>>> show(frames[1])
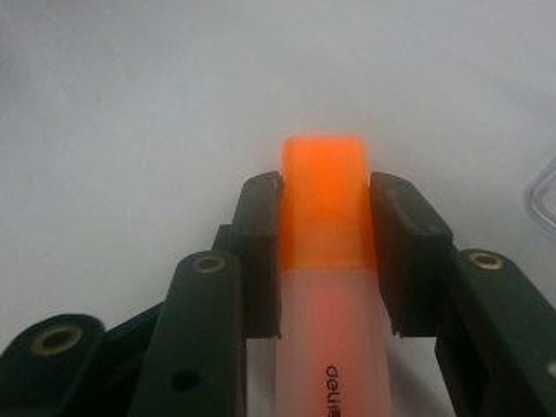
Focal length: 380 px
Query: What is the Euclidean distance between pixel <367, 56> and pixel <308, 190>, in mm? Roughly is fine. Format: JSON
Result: {"answer_mm": 84}
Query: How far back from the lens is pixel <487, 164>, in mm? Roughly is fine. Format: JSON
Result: {"answer_mm": 119}
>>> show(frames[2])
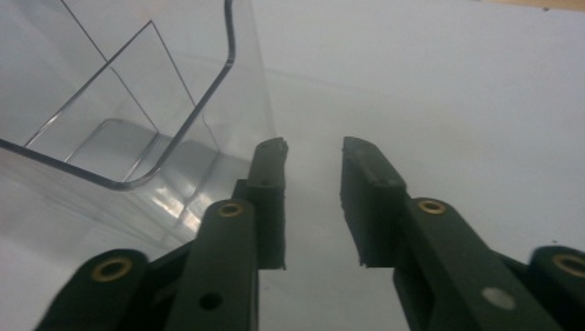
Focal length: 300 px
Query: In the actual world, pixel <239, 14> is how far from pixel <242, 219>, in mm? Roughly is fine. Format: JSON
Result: {"answer_mm": 220}
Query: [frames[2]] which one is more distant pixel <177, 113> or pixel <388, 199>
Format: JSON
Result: {"answer": "pixel <177, 113>"}
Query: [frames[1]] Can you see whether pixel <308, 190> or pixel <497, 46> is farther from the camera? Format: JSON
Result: {"answer": "pixel <497, 46>"}
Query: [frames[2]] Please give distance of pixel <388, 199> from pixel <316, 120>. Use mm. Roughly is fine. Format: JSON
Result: {"answer_mm": 110}
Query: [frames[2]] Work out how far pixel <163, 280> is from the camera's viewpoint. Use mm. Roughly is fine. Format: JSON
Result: {"answer_mm": 65}
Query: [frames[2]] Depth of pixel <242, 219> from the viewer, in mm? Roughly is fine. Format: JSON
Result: {"answer_mm": 70}
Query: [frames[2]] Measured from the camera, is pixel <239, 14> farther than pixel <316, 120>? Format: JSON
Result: {"answer": true}
